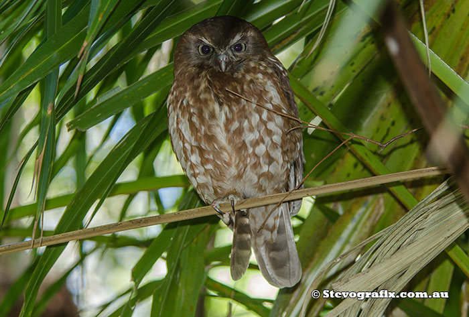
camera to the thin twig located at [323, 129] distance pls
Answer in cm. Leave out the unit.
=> 80.4
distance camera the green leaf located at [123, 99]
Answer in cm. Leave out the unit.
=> 90.0
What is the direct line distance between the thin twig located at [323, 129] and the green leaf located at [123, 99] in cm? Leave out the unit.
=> 25.3
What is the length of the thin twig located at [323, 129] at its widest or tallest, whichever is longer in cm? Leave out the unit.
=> 20.4
